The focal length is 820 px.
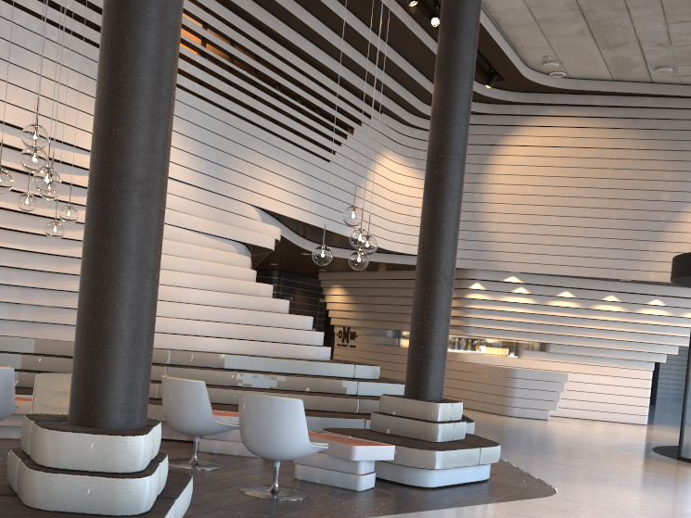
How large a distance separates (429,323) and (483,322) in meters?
8.70

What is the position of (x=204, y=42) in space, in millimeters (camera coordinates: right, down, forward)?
(-1723, -2623, 10265)

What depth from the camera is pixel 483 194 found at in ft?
51.7

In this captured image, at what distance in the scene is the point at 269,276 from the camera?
67.9ft

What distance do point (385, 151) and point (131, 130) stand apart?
11.4m

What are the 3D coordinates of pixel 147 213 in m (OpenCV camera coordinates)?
(-0.93, -0.21, 3.86)

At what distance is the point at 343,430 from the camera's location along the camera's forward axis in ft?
24.8

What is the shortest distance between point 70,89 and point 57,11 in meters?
0.71

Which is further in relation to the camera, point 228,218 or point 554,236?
point 554,236

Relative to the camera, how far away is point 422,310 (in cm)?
776

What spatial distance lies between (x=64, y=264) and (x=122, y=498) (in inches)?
217

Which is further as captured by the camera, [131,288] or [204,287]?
[204,287]

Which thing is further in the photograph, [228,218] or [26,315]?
[228,218]

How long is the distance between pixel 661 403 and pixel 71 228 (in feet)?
72.0

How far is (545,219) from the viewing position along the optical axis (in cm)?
1543

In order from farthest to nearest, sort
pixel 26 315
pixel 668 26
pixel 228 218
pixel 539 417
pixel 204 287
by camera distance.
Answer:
1. pixel 539 417
2. pixel 668 26
3. pixel 228 218
4. pixel 204 287
5. pixel 26 315

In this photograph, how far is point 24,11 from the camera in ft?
25.6

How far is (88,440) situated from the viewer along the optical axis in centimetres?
354

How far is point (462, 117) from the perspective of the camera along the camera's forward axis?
7920 millimetres

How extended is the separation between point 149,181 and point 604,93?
12829 millimetres

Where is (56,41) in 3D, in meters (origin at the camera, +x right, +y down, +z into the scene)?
(-2.77, -2.07, 8.01)

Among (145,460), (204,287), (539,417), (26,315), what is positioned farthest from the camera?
(539,417)

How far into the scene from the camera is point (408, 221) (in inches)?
618
